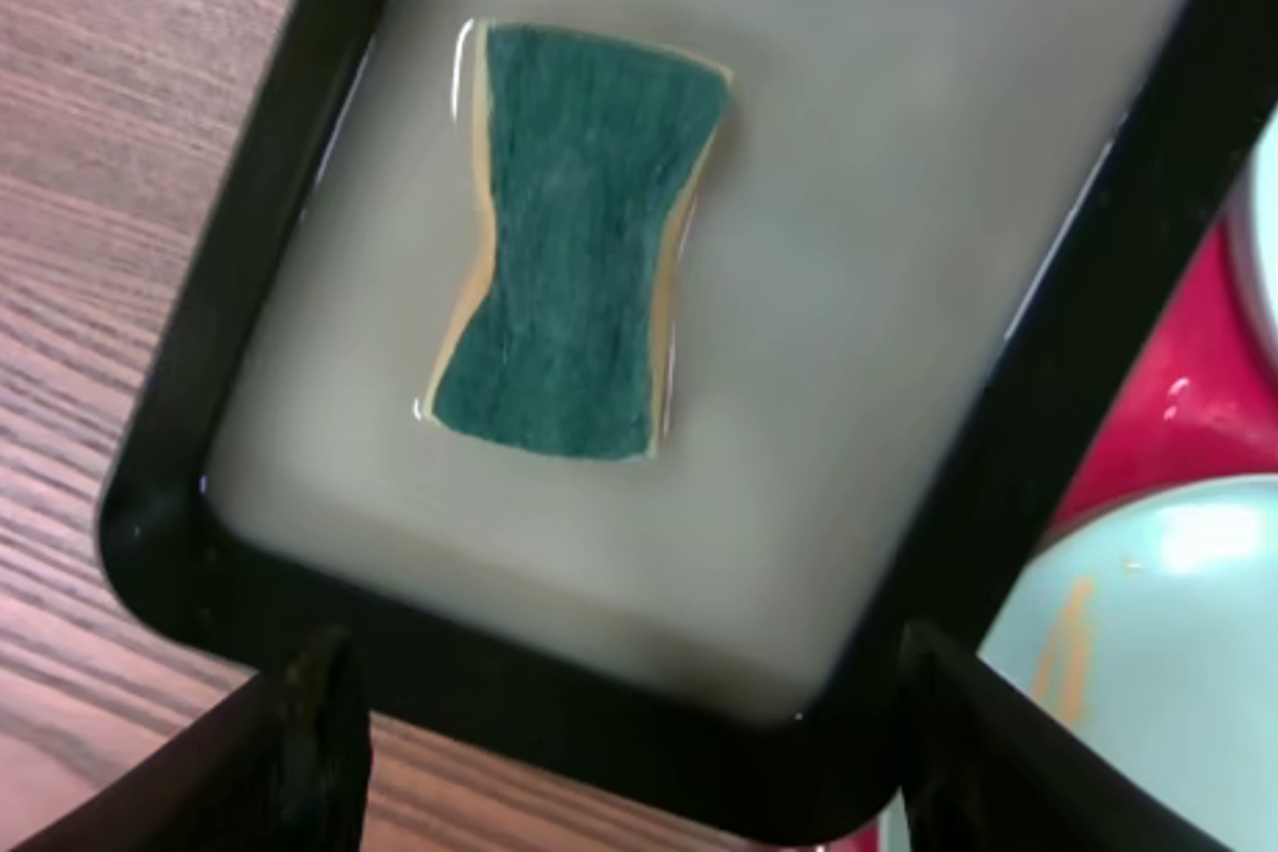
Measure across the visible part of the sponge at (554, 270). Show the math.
Physical size: about 8.6 cm
Edges: (520, 445), (600, 35)
Size in pixels = sqrt((600 - 520)^2 + (445 - 35)^2) = 418 px
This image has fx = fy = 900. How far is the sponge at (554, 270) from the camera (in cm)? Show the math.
Depth = focal length * physical size / size in pixels = 900 * 8.6 / 418 = 18.5 cm
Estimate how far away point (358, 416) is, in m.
0.22
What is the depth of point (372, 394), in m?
0.22
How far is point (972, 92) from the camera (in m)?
0.22
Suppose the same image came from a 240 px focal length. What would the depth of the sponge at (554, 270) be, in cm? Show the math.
Depth = focal length * physical size / size in pixels = 240 * 8.6 / 418 = 4.9 cm
